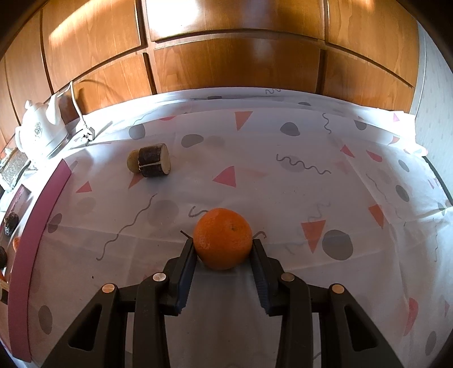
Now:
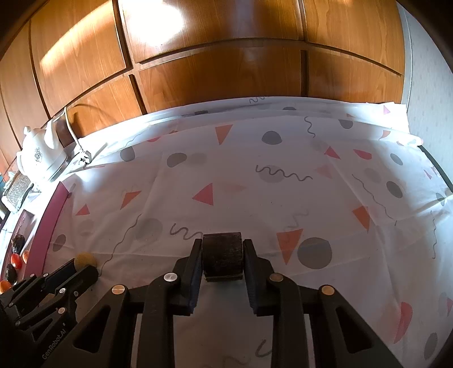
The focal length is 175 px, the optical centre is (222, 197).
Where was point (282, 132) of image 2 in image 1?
[300, 125]
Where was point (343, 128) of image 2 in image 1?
[357, 129]
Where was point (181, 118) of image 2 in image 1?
[195, 101]
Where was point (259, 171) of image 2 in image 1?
[280, 160]
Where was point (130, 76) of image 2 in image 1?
[144, 54]
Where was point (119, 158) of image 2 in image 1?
[127, 135]
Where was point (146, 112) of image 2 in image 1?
[156, 92]
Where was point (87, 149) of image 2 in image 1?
[91, 125]
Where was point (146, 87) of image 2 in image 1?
[159, 67]
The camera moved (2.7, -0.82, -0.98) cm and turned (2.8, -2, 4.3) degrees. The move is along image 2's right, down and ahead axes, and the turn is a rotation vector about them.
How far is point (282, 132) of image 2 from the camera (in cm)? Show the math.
Match in image 1: (300, 125)
Lens distortion: too large to triangulate
Depth by eye ~ 23.7 cm
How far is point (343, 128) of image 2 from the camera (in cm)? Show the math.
Match in image 1: (357, 129)
Lens distortion: too large to triangulate
Depth by eye ~ 21.6 cm
